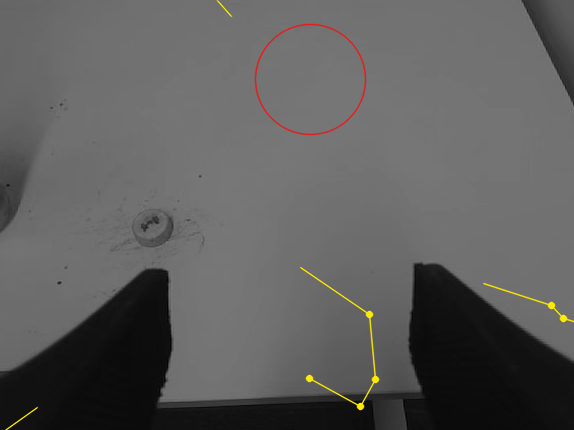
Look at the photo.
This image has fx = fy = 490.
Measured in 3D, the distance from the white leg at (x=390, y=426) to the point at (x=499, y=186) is 86.4 centimetres.
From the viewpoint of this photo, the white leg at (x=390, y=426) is 111.1 centimetres away.
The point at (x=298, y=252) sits 37.8 centimetres from the camera.
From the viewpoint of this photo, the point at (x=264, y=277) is 36.8 centimetres away.
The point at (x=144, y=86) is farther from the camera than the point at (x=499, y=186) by 8.7 centimetres.
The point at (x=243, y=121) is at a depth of 45.6 centimetres.
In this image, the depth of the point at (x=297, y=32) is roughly 52.3 centimetres.
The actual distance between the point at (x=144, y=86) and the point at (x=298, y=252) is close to 24.2 centimetres.
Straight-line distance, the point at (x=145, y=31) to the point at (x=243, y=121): 17.7 centimetres.
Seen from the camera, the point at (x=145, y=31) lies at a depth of 53.6 centimetres.
